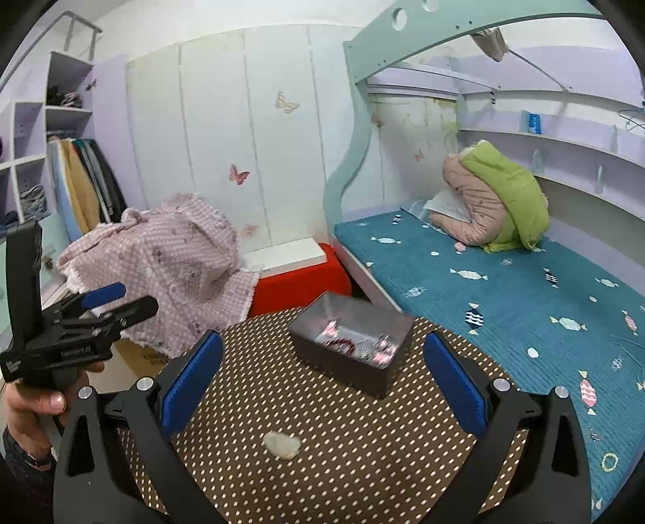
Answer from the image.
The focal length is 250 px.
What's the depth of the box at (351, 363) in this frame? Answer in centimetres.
26.2
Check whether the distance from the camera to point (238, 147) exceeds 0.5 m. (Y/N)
Y
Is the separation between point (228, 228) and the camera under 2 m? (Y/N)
Y
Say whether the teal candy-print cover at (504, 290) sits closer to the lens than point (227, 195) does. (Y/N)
Y
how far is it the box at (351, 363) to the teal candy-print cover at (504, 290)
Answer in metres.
0.861
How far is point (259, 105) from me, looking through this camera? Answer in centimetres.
119.3
